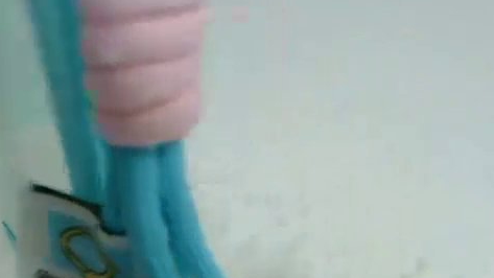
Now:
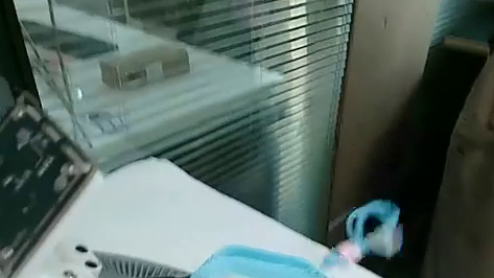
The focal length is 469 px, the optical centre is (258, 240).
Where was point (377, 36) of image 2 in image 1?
out of view
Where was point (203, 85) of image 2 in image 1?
out of view
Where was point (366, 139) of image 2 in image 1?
out of view
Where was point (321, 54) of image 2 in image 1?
out of view
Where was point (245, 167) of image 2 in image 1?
out of view
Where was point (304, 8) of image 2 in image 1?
out of view
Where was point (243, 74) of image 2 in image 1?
out of view
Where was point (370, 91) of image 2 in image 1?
out of view
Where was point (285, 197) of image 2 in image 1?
out of view
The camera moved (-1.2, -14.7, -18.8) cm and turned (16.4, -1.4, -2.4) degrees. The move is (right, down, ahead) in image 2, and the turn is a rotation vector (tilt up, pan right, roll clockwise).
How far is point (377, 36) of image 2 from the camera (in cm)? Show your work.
Same point in image 1: out of view, so can't triangulate
Estimated depth ≈ 127.1 cm
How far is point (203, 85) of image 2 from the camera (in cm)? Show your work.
Same point in image 1: out of view, so can't triangulate
Estimated depth ≈ 92.9 cm
